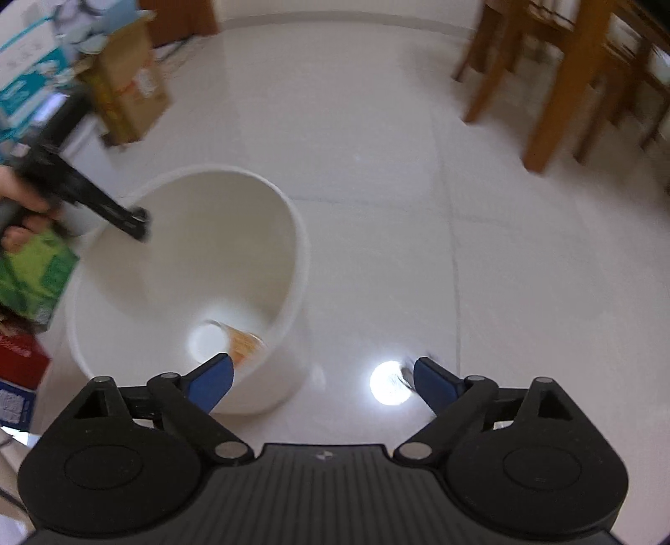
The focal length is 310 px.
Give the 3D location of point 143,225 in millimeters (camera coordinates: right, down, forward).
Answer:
(-205, -76, 314)

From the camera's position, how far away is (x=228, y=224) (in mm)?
363

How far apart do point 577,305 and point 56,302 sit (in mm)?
1140

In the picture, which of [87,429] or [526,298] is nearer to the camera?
[87,429]

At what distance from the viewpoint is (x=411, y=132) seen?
728 mm

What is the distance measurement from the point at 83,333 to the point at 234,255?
0.218 m

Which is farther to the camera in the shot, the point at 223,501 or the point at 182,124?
the point at 182,124

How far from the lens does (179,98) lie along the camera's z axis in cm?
89.6

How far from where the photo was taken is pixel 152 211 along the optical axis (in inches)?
12.37

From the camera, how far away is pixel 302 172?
2.181 feet

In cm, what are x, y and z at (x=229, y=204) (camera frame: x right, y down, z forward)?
(-10.5, -9.7, 33.3)

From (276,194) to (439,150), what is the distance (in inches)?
23.34

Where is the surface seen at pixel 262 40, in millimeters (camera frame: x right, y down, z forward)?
(-292, -1192, 1133)

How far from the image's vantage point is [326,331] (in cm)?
50.2

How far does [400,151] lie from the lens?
0.690 m

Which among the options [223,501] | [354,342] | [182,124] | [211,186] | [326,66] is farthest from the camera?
[326,66]

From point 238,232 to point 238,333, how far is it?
166mm

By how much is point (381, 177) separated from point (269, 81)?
60.4 centimetres

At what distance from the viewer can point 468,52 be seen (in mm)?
787

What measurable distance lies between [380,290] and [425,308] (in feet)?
0.265

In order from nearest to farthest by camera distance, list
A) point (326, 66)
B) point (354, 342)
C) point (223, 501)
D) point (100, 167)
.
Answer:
point (223, 501), point (354, 342), point (100, 167), point (326, 66)

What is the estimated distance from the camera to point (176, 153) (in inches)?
28.83
